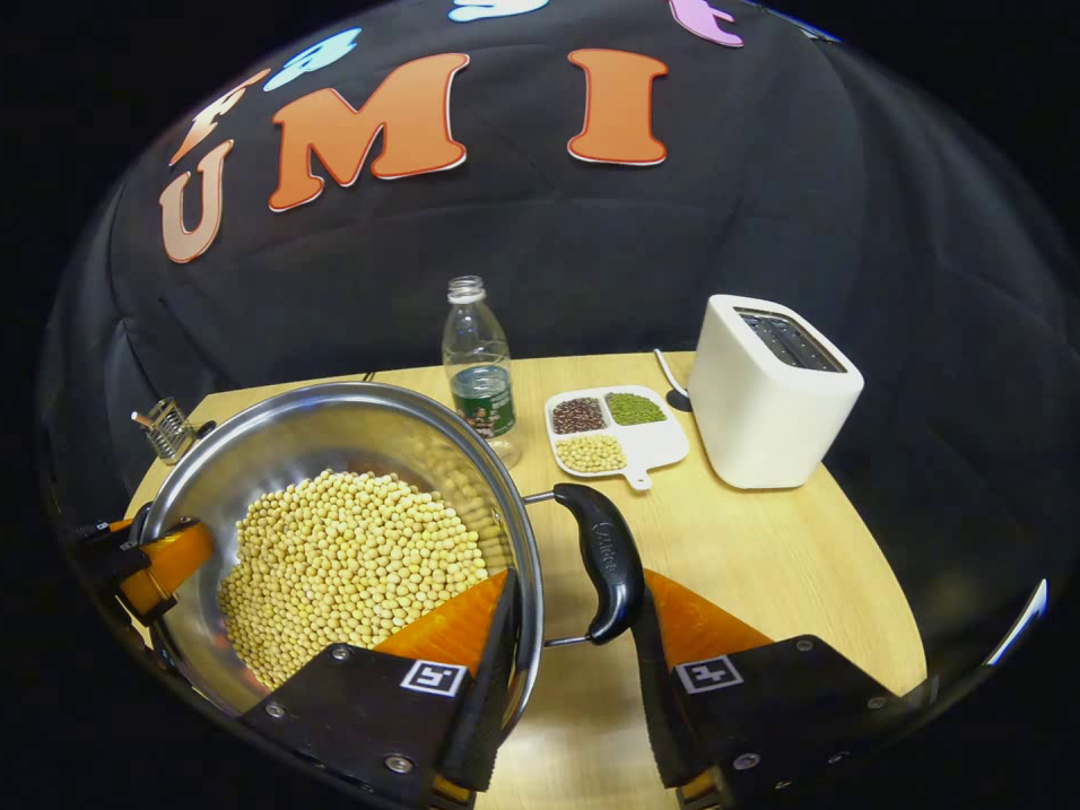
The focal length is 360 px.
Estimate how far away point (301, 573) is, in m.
0.148
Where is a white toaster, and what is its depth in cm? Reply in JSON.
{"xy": [776, 385], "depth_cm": 25.4}
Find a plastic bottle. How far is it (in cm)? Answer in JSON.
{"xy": [476, 342], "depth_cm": 27.5}
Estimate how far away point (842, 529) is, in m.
0.275
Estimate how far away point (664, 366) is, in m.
0.537
